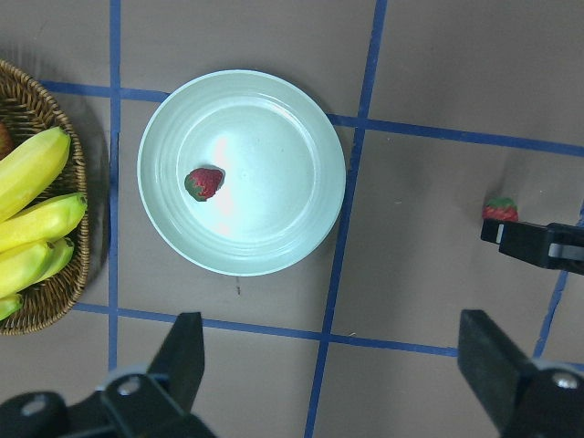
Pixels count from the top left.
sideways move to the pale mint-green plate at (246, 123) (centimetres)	6.8 left
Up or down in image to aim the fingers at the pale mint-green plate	up
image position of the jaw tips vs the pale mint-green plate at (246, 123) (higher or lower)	lower
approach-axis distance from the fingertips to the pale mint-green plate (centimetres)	27.0
